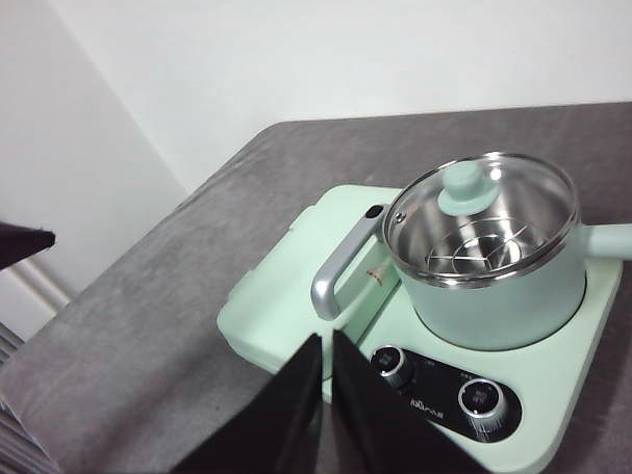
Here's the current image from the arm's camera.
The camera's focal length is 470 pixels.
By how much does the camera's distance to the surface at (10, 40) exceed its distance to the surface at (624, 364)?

~76.5cm

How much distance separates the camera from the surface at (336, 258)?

~46.1cm

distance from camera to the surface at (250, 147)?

~110.3cm

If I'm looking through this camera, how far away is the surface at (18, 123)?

~121.7cm

